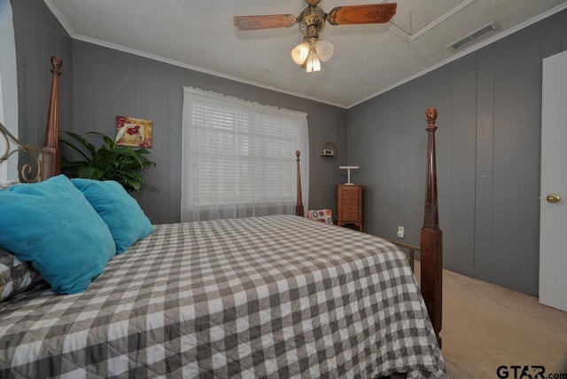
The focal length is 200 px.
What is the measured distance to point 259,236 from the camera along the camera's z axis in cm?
132

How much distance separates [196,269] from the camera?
815 millimetres

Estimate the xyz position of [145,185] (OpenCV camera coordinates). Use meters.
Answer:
(-1.62, -0.04, 2.33)

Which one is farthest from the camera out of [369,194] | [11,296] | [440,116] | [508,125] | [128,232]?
[369,194]

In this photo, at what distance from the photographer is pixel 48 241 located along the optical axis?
611 mm

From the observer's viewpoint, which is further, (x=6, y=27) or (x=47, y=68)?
(x=47, y=68)

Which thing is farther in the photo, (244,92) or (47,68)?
(244,92)

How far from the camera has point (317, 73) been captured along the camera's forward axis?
105 inches

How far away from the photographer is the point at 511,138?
192 cm

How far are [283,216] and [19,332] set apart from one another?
181 centimetres

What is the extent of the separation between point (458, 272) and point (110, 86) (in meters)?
4.43

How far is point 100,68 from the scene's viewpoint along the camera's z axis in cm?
211

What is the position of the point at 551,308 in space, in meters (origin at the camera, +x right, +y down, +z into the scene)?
(2.20, 0.97, 1.63)

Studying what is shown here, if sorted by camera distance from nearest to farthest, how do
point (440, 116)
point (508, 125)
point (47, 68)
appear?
point (47, 68) < point (508, 125) < point (440, 116)

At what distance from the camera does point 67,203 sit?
0.75m

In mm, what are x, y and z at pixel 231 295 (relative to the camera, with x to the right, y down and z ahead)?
(-170, 346, 651)

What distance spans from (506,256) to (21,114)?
4.17 metres

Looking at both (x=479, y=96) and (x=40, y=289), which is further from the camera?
(x=479, y=96)

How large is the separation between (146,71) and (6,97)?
1.30m

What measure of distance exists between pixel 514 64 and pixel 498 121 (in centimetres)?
52

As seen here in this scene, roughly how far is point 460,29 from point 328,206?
2.62 meters

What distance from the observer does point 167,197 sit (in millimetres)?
2426

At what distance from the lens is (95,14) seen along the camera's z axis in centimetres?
175
